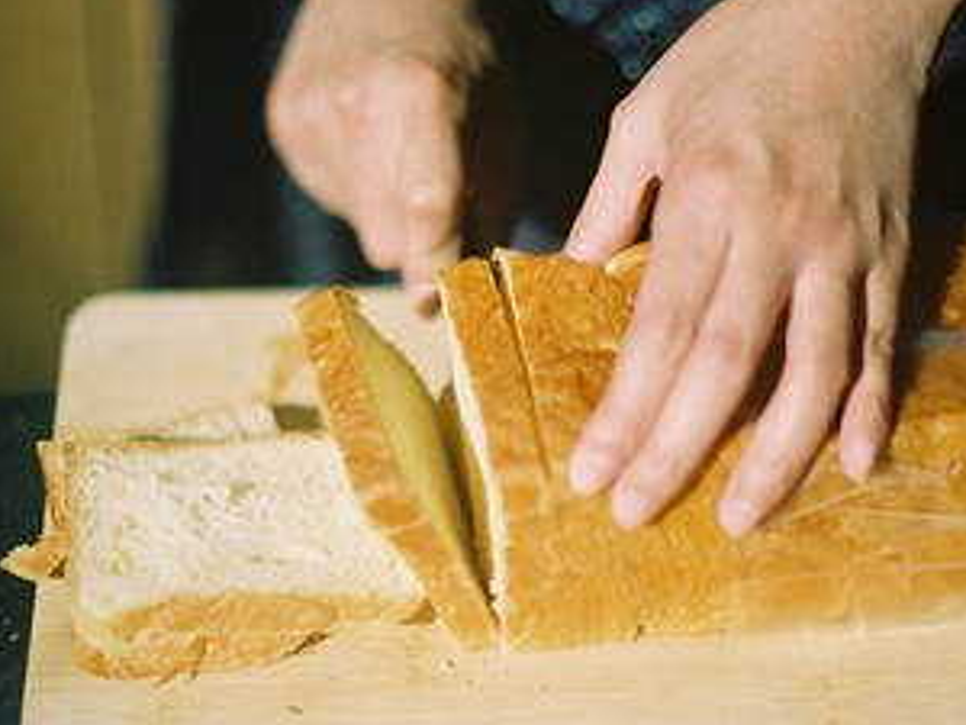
- d(the wooden cutting board @ (619, 697), the cut bread end piece @ (220, 552)): 0.13 m.
- camera depth of the wooden cutting board: 0.65 m.
- the cut bread end piece @ (220, 552) depth: 0.68 m.
- camera range to pixel (214, 594): 0.66 m.
- pixel (410, 675) depth (from camera): 0.66 m.
